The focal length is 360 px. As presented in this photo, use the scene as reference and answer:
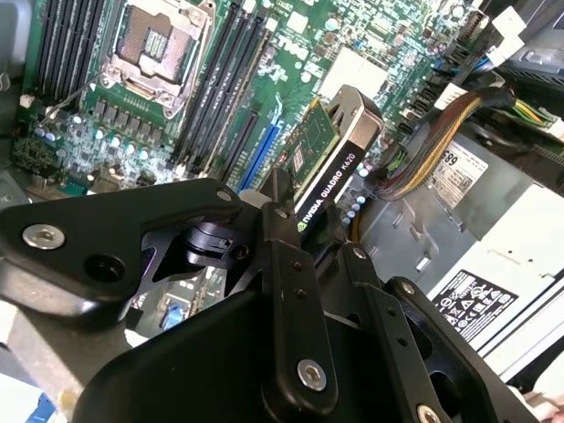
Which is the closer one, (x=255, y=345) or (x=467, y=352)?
(x=255, y=345)

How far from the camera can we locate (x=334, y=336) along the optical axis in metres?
0.084

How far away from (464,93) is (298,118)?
0.133 metres

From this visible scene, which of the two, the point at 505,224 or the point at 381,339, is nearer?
the point at 381,339

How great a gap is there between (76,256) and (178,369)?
0.027 meters

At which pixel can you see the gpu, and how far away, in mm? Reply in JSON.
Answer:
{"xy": [335, 154], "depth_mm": 126}

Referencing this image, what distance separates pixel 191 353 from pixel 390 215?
282 millimetres

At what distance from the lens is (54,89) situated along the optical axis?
30.7 cm

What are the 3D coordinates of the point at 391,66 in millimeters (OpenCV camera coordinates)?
(93, -123, 304)

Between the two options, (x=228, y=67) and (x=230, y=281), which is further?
(x=228, y=67)

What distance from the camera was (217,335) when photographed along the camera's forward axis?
70 millimetres

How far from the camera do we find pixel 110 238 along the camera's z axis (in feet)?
0.239

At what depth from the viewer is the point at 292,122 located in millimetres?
325

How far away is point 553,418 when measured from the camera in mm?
798

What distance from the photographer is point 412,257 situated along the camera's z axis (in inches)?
10.58

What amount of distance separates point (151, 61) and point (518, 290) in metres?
0.323

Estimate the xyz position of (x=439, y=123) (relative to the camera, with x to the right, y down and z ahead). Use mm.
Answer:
(113, -63, 258)

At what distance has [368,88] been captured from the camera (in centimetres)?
30.7
